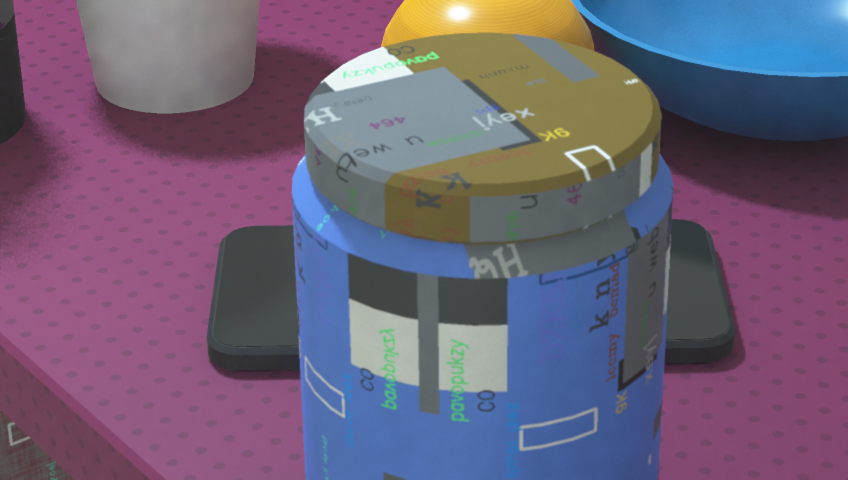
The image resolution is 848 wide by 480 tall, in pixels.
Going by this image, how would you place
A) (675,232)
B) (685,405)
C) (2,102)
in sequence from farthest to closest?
(2,102) → (675,232) → (685,405)

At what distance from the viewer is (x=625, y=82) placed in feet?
1.640

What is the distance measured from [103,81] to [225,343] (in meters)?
0.181

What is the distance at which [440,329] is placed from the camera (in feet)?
1.546

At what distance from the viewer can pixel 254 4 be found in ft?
2.486

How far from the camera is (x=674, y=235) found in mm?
663

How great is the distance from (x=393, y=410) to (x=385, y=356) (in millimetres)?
14

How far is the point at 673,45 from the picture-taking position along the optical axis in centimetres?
78.6

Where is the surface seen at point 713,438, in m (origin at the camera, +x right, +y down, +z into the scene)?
(0.078, 0.053, 0.584)

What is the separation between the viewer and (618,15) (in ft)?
2.552

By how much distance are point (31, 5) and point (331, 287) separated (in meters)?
0.393

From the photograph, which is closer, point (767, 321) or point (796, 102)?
point (767, 321)

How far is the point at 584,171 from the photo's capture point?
0.464 meters

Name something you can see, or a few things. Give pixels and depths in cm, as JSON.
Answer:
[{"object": "jar", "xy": [482, 264], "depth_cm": 46.4}]

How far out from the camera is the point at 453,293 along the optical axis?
466 millimetres

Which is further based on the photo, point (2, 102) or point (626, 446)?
point (2, 102)

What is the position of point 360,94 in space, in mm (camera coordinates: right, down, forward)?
(-14, -33, 496)

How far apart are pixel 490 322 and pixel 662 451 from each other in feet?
0.414
